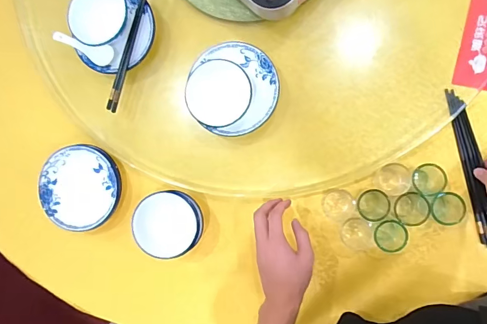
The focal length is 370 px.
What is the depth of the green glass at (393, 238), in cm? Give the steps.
Endpoints: (372, 235), (408, 235)
Actual size ≈ 5.9 cm
Size in the image = 408 − 372 = 36 px
Distance = focal length × actual size ÷ size in the image = 370 × 5.9 ÷ 36 = 60.6 cm
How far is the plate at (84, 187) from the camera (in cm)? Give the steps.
Endpoints: (79, 144), (79, 231)
Actual size ≈ 17.1 cm
Size in the image = 231 − 144 = 87 px
Distance = focal length × actual size ÷ size in the image = 370 × 17.1 ÷ 87 = 72.7 cm
